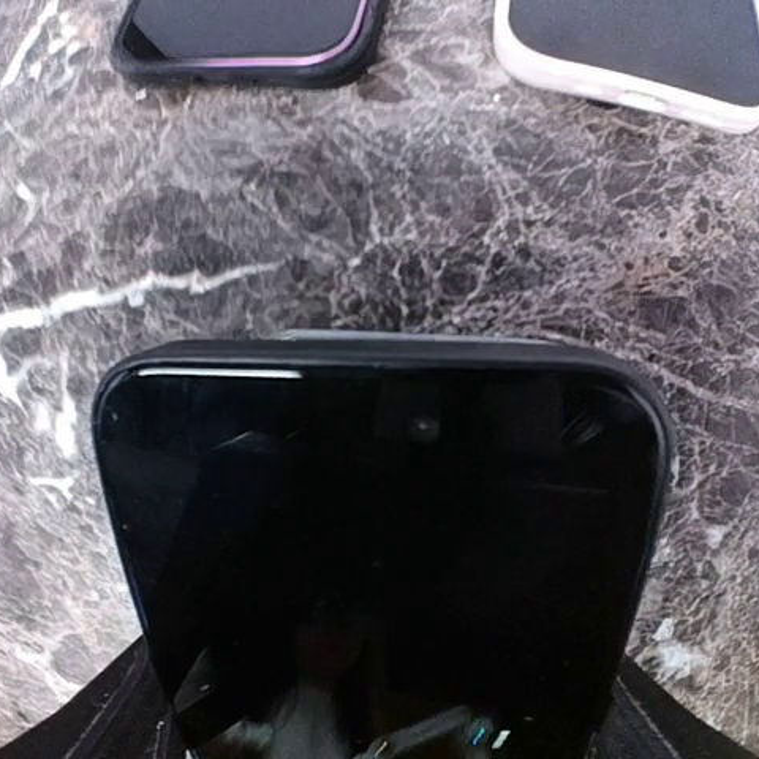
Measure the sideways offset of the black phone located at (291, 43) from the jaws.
1.9 cm left.
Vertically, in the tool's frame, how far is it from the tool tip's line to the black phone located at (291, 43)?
11.2 cm up.
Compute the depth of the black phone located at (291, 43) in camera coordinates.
Approx. 11.2 cm.
